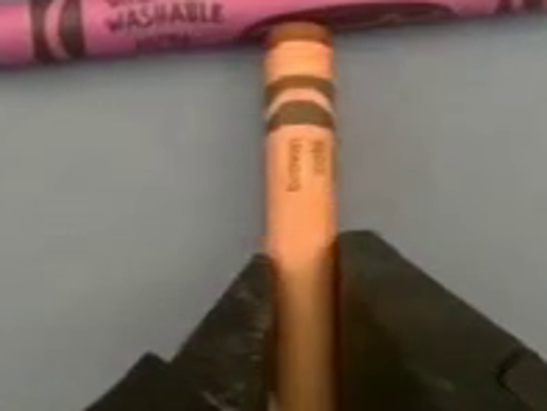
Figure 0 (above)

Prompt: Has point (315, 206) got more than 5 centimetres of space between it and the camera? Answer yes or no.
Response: Yes.

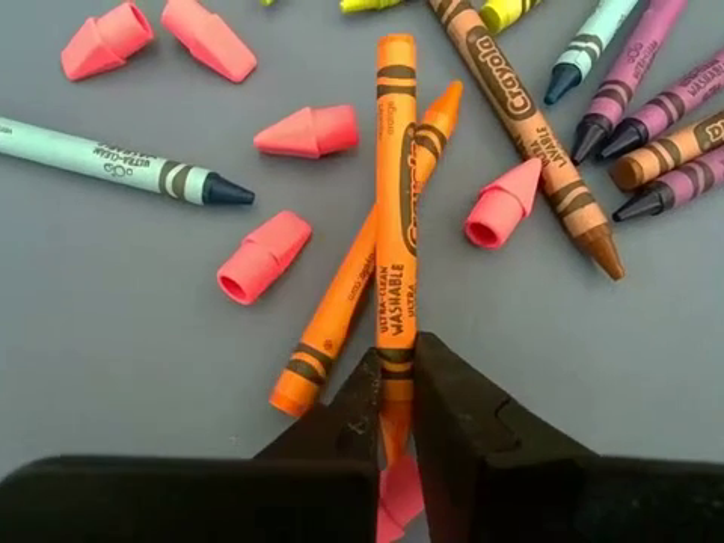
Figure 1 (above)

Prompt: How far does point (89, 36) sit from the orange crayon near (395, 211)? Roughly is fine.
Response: 9 centimetres.

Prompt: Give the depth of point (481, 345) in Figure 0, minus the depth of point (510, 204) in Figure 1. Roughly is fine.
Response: -4 centimetres.

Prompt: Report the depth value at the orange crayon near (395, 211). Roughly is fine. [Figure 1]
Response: 10 centimetres.

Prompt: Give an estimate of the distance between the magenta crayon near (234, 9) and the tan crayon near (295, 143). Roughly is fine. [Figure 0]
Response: 2 centimetres.

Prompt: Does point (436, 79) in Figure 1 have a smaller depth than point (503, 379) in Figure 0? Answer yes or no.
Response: No.

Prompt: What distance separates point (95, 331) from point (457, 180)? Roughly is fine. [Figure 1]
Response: 9 centimetres.

